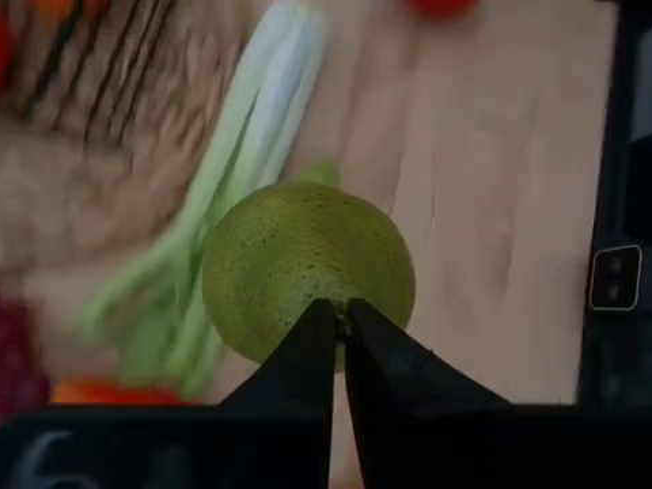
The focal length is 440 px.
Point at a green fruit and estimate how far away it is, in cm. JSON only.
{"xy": [304, 245], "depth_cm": 12.9}
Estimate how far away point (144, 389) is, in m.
0.30
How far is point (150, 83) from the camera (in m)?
0.36
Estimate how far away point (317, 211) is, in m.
0.14
